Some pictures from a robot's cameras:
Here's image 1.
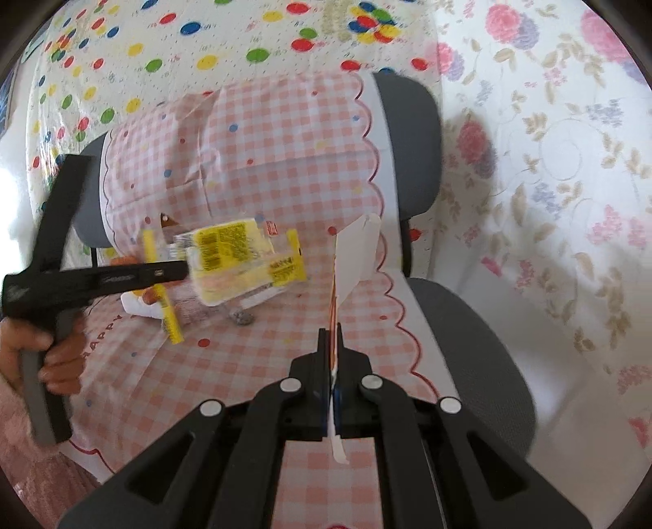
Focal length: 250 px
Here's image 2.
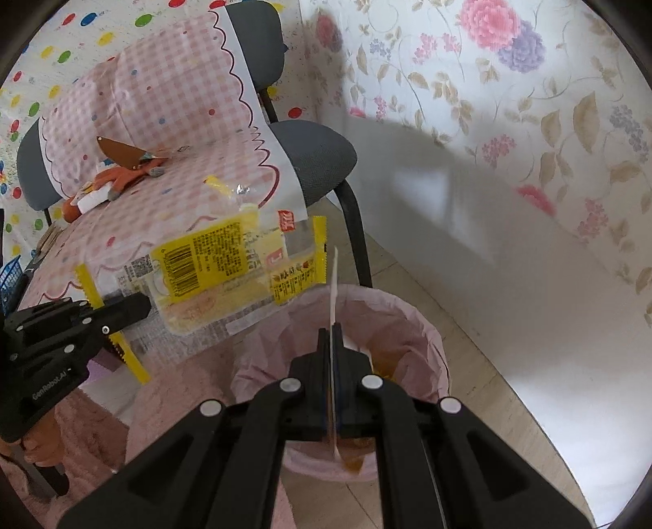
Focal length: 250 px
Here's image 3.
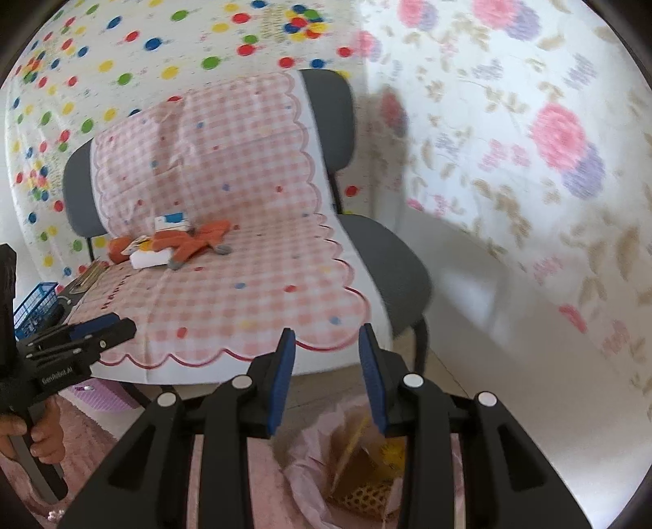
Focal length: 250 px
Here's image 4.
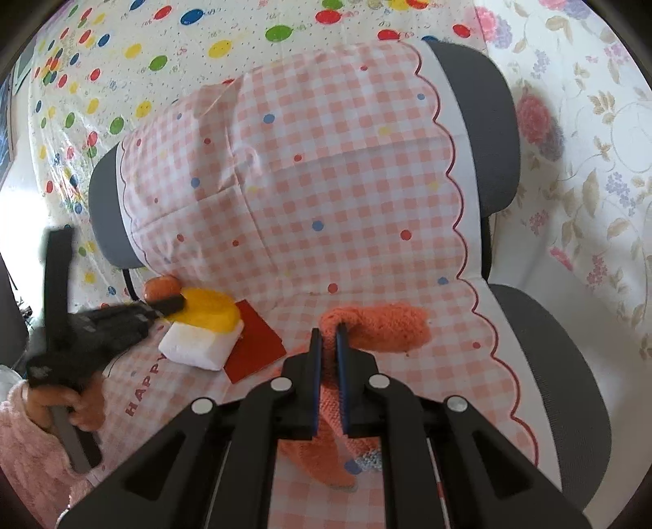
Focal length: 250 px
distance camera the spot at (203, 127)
27.7 cm

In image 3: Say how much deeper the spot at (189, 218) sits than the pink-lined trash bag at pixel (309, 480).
23.8 cm

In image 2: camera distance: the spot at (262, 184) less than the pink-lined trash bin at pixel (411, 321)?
Yes

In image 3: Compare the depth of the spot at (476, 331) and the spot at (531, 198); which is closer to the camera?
The spot at (531, 198)

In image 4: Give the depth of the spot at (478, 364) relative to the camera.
20.1 cm

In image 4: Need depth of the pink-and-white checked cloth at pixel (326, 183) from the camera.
30.1 cm

